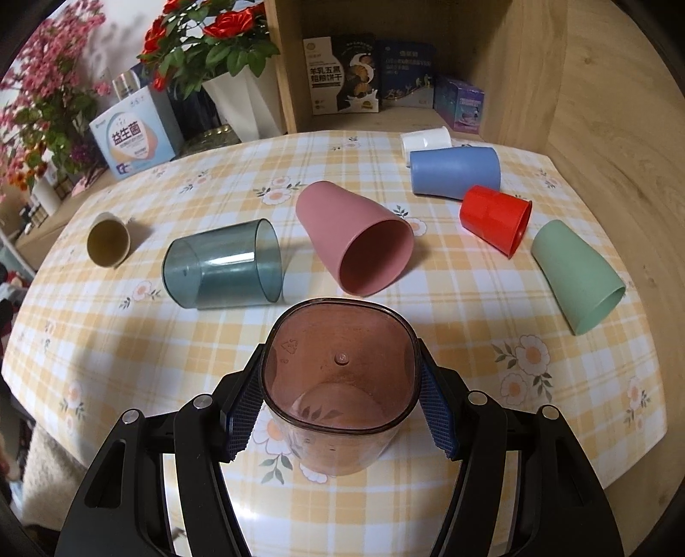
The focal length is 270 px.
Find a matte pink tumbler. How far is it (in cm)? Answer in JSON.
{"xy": [364, 244], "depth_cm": 24.5}
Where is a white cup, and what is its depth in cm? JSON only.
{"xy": [439, 138], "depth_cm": 29.7}
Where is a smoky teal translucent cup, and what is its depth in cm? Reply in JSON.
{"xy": [231, 265], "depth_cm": 18.1}
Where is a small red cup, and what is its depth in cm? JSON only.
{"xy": [498, 217], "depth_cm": 21.3}
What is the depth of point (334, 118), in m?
0.559
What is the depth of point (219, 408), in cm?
7.2
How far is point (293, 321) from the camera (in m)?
0.110
